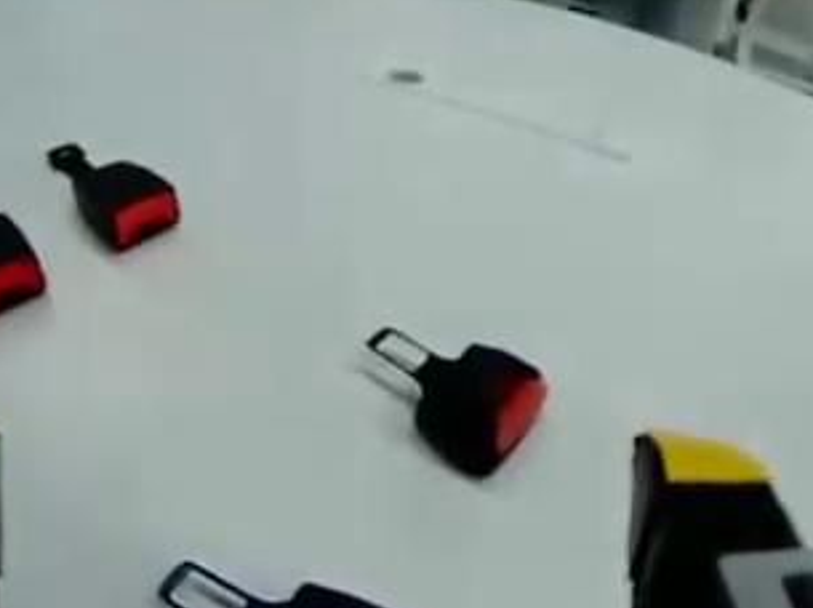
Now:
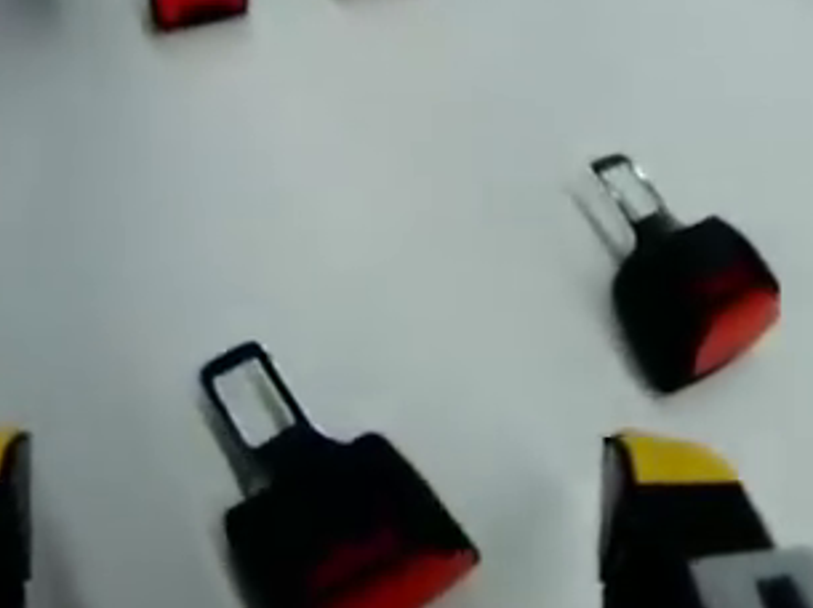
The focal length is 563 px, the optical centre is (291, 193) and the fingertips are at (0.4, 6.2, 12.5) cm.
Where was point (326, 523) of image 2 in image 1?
out of view
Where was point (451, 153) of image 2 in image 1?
[255, 368]
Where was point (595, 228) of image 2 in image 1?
[386, 387]
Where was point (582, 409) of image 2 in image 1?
[429, 511]
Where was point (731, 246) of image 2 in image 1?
[494, 359]
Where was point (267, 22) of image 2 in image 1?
[64, 295]
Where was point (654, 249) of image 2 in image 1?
[437, 385]
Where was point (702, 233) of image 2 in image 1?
[469, 359]
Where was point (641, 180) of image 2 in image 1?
[408, 340]
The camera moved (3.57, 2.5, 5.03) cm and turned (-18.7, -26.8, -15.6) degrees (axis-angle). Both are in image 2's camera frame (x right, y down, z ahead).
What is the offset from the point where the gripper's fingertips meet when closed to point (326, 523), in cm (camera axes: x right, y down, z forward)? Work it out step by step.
In image 1: out of view, so can't triangulate
Depth by eye ≈ 11.2 cm
Right of the camera ≈ 0.8 cm
Down from the camera ≈ 7.5 cm
Offset = (right, down, depth) - fingertips = (0.8, 7.5, 11.2) - (0.4, 6.2, 12.5) = (0.4, 1.3, -1.3) cm
Between the fingers? maybe
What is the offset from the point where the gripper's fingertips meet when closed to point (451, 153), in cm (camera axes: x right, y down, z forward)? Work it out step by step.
In image 1: (255, 368)
Lens distortion: too large to triangulate
Depth by eye ≈ 21.4 cm
Right of the camera ≈ 6.3 cm
Down from the camera ≈ -1.6 cm
Offset = (right, down, depth) - fingertips = (6.3, -1.6, 21.4) - (0.4, 6.2, 12.5) = (5.9, -7.8, 8.9) cm
Between the fingers? no
